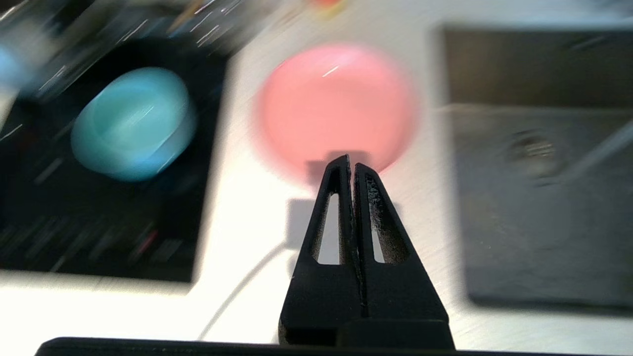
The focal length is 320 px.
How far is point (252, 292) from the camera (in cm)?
35.4
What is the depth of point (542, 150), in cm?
40.2
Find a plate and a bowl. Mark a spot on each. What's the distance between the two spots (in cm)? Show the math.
Plate: at (336, 104), depth ~ 43.0 cm
Bowl: at (131, 124), depth ~ 38.0 cm
Gap across the image ~ 25.0 cm
Depth gap = 43.0 - 38.0 = 5.0 cm
Distance = sqrt(gap across the image**2 + depth gap**2) = sqrt(25.0**2 + 5.0**2) = 25.5 cm
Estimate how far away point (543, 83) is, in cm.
43.4
